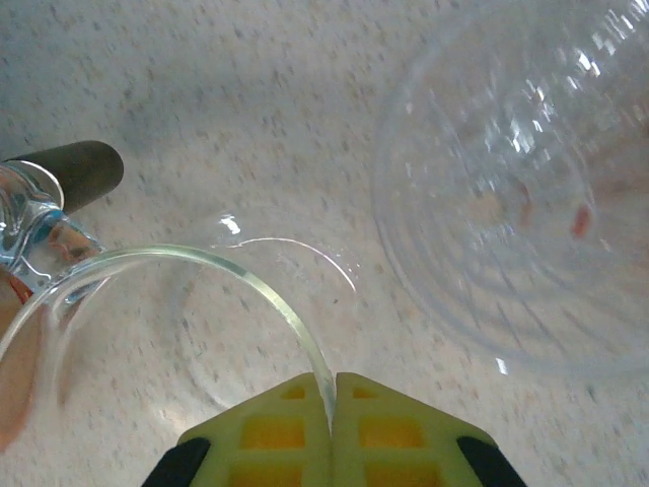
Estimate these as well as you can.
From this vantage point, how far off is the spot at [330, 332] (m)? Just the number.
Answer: 0.187
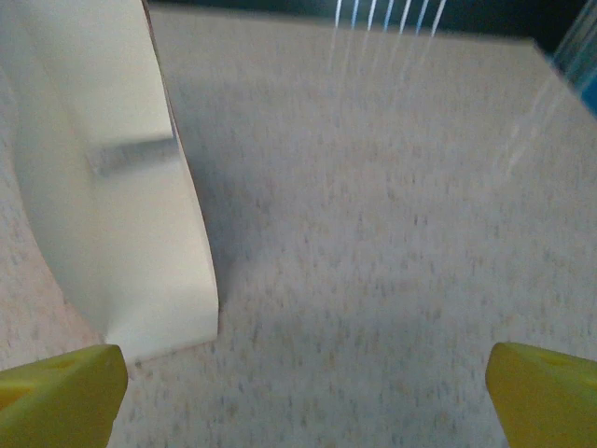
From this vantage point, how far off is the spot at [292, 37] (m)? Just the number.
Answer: 0.376
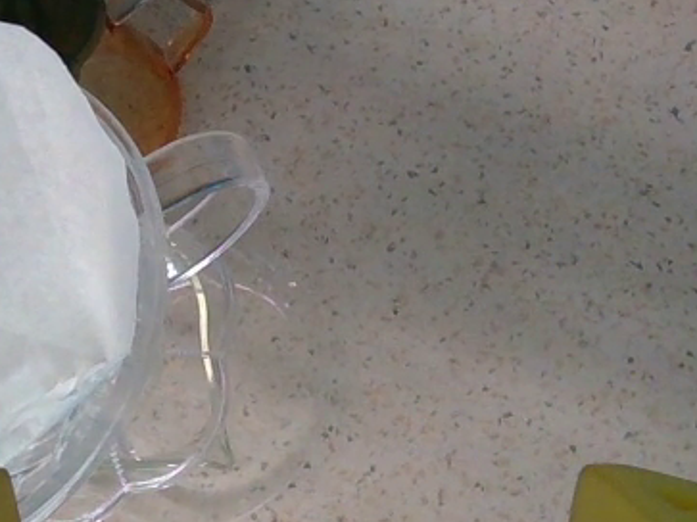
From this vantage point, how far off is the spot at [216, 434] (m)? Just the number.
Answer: 0.314
